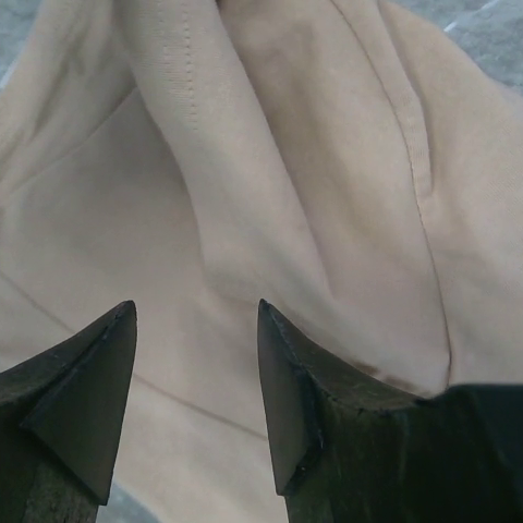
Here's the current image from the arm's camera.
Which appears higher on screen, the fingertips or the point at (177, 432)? the fingertips
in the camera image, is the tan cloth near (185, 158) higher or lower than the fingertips higher
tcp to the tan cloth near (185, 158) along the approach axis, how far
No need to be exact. 0.05 metres
